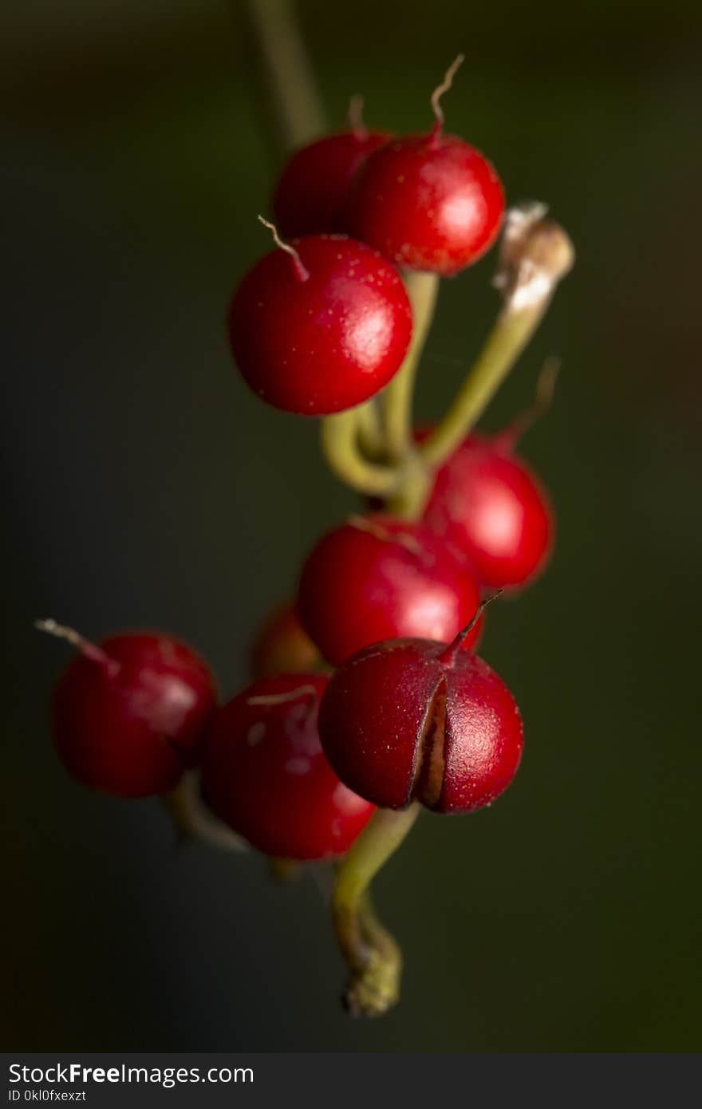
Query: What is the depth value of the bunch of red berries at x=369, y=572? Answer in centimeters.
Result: ~5 cm
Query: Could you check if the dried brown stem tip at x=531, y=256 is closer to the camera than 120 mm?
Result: Yes
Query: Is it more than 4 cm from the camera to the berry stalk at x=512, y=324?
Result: Yes
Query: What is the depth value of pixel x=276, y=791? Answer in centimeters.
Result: ~5 cm
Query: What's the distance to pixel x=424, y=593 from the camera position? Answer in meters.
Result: ~0.05 m
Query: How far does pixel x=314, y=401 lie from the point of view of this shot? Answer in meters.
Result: ~0.05 m
